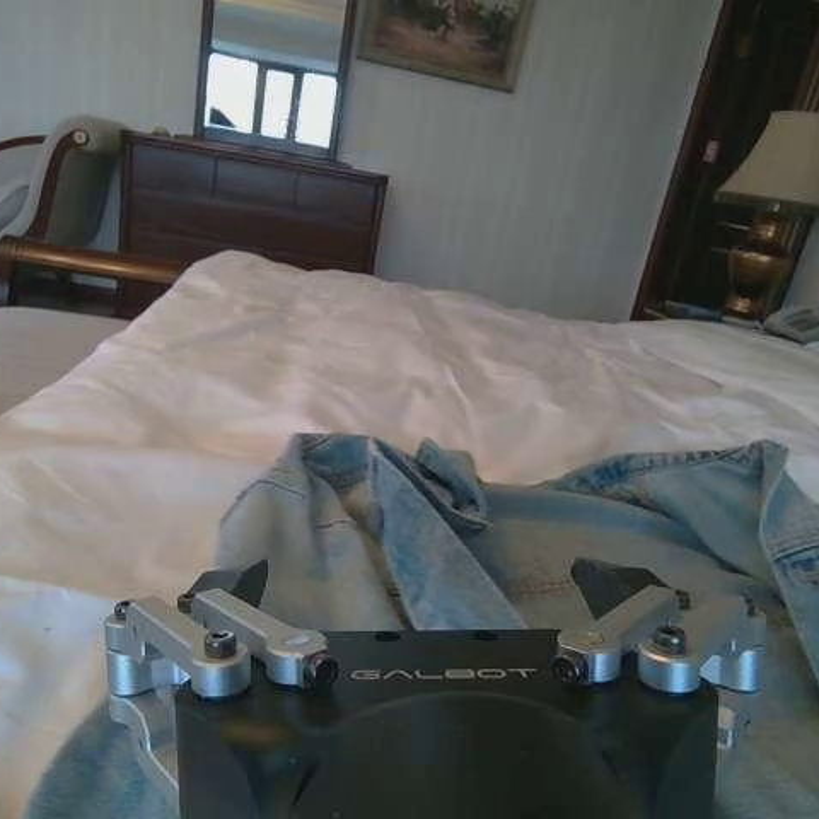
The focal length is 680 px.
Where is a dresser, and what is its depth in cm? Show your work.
Pixel: (200, 200)
Endpoints: (121, 193), (379, 222)
Apparent span = √((379 − 121)² + (222 − 193)²) = 260 px
Actual span ≈ 114.9 cm
Distance from the camera = focal length × actual span / apparent span = 680 × 114.9 / 260 = 300.5 cm
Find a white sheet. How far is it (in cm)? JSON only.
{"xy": [86, 502], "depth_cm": 44.0}
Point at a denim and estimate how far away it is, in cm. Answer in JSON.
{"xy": [470, 562], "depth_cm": 32.7}
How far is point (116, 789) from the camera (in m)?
0.244
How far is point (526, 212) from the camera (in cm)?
369.3
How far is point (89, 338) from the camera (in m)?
1.421
